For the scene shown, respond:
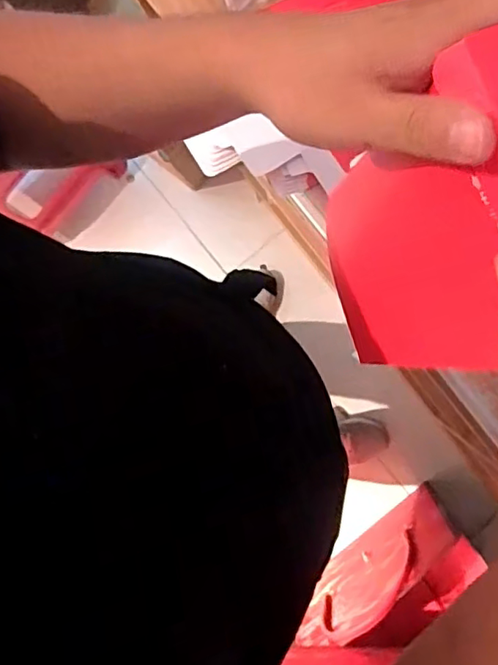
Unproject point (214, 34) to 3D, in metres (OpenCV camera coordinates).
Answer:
(-0.014, -0.125, 0.225)

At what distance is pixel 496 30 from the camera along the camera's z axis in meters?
0.162

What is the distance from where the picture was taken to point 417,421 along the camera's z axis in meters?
1.287

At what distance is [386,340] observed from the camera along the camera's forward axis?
0.327 metres

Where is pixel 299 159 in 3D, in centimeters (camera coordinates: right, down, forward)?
(5.0, -16.7, 51.9)

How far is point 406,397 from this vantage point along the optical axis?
4.228ft

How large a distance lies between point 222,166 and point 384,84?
1.228 ft

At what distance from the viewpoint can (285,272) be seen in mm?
1375

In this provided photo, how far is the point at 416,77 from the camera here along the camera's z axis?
17.6 cm

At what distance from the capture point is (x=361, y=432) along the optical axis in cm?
127.1

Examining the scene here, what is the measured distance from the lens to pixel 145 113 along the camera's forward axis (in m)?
0.266

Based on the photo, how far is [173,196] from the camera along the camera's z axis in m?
1.380

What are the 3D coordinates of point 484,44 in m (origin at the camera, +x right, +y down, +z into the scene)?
(0.078, -0.096, 0.164)
